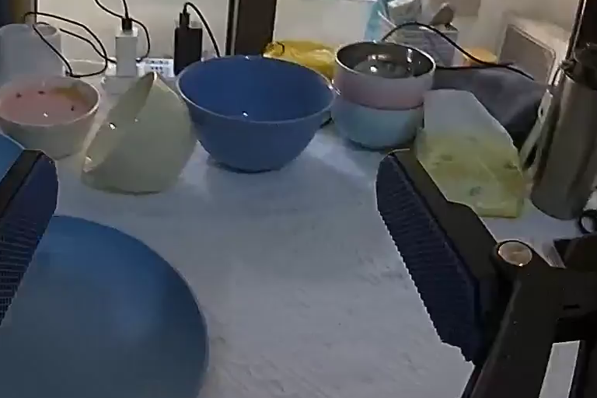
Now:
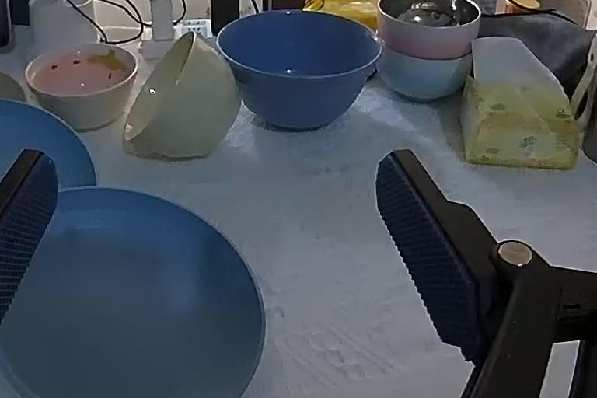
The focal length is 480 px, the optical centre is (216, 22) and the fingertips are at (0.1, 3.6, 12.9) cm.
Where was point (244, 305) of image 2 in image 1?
[190, 334]
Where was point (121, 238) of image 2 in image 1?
[76, 264]
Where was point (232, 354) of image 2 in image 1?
[175, 379]
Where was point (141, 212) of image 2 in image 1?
[96, 241]
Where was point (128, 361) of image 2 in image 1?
[77, 381]
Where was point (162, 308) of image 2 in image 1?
[112, 334]
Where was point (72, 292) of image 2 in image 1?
[27, 312]
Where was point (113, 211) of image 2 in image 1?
[69, 237]
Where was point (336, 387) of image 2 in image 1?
out of view
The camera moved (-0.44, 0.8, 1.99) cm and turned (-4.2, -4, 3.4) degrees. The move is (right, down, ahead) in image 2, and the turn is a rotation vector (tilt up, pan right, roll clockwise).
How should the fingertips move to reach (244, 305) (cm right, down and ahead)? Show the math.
In image 1: (190, 334)
Lens distortion: too large to triangulate
Depth ≈ 25.9 cm
Right of the camera ≈ 1.7 cm
Down from the camera ≈ 17.5 cm
From the fingertips = (right, down, depth) − fingertips = (1.7, 17.5, 25.9) − (0.1, 3.6, 12.9) = (1.6, 13.9, 13.0) cm
Is that point where the fingertips would close? no
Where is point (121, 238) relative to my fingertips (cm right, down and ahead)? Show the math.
In image 1: (76, 264)
Lens distortion: too large to triangulate
Depth ≈ 31.3 cm
Right of the camera ≈ -6.8 cm
Down from the camera ≈ 15.4 cm
From the fingertips = (right, down, depth) − fingertips = (-6.8, 15.4, 31.3) − (0.1, 3.6, 12.9) = (-6.9, 11.8, 18.4) cm
Is that point where the fingertips would close? no
